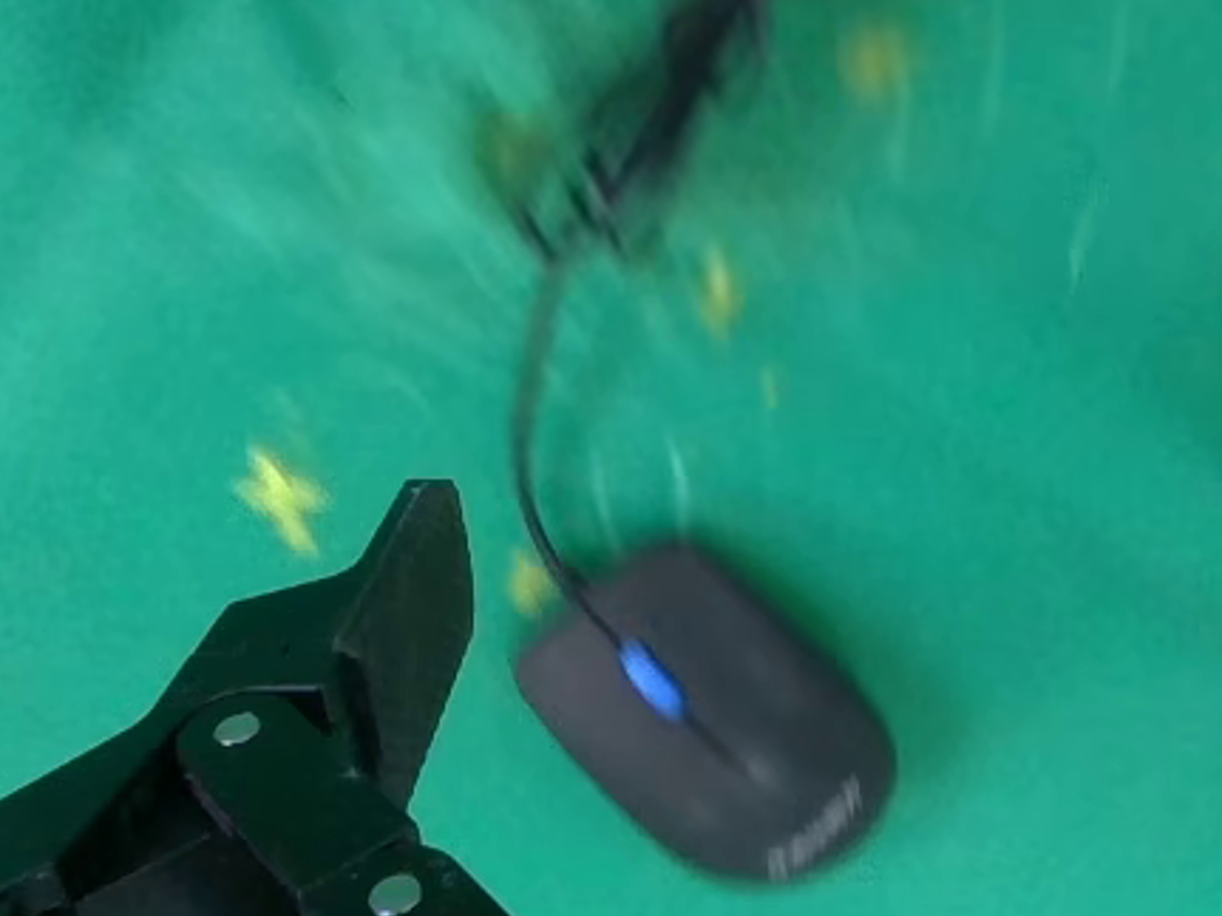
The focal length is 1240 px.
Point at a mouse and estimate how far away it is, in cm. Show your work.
Pixel: (713, 721)
Edge pixels: (625, 813), (798, 633)
Size in the image = √((798 - 625)² + (813 - 633)²) = 250 px
Actual size ≈ 6.2 cm
Depth = focal length × actual size / size in the image = 1240 × 6.2 / 250 = 30.8 cm
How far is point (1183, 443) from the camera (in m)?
0.330
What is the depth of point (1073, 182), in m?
0.285
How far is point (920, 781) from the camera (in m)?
0.348
